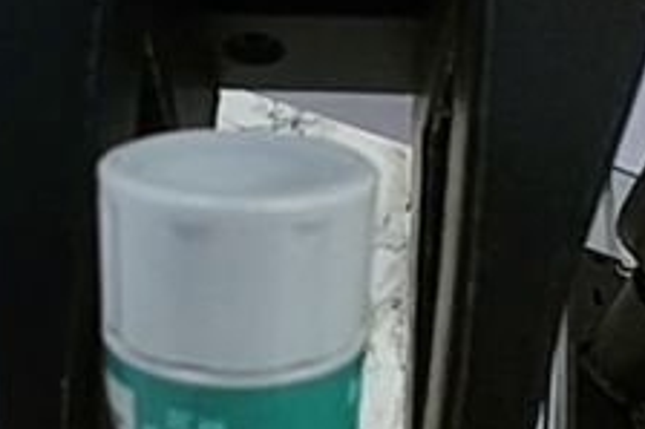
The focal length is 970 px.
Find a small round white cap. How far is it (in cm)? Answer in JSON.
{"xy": [234, 231], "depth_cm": 5.9}
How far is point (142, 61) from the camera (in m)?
0.081
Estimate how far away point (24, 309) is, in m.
0.073
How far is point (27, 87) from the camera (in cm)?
7.5
